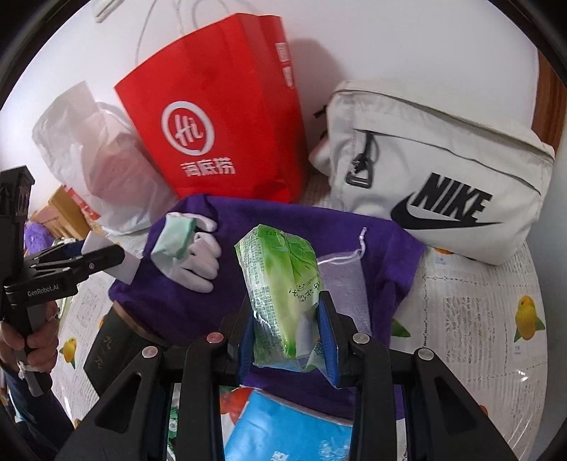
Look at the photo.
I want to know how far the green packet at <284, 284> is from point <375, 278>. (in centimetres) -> 14.7 cm
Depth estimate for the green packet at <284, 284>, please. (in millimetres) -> 102 mm
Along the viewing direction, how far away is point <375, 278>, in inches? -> 8.4 in
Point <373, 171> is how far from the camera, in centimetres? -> 21.7 cm
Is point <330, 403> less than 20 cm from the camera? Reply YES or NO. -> YES
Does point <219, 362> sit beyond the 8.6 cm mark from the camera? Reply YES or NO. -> NO
